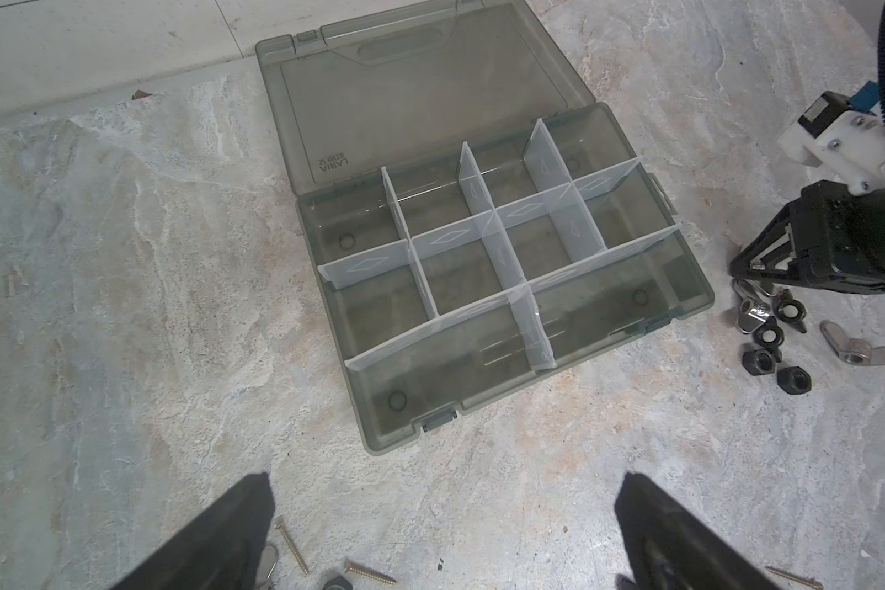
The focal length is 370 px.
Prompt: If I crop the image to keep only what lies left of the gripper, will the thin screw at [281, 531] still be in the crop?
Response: Yes

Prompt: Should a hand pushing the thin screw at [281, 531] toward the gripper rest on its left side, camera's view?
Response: Yes

